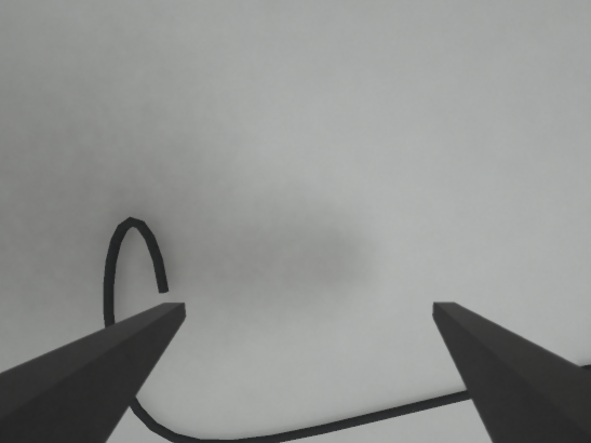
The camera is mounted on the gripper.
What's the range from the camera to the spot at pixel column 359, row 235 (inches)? Close to 7.5 inches.
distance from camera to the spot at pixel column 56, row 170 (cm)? Maybe 19.9 centimetres.
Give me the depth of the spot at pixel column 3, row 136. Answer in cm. The depth is 19.9 centimetres.
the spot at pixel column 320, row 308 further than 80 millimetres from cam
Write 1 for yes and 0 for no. 1
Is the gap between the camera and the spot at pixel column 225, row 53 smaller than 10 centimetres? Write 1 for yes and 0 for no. 0
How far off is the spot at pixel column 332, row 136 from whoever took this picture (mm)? Depth: 183 millimetres.
